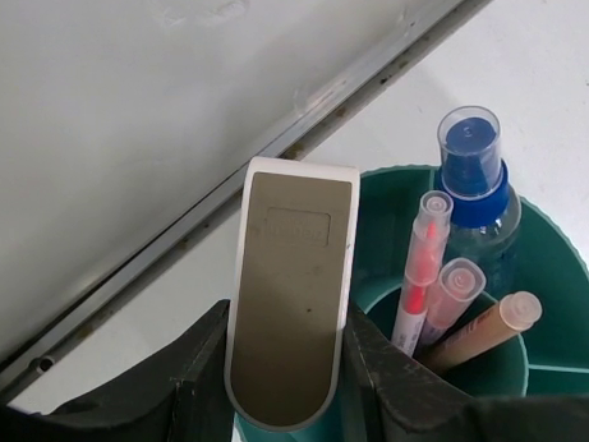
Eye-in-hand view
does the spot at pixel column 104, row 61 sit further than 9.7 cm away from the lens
yes

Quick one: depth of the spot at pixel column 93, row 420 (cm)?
6.1 cm

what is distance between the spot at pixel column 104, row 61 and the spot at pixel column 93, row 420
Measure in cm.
13.4 cm

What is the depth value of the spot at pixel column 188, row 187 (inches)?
11.7 in

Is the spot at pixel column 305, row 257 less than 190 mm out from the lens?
yes

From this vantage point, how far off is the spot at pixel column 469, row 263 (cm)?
14.7 cm

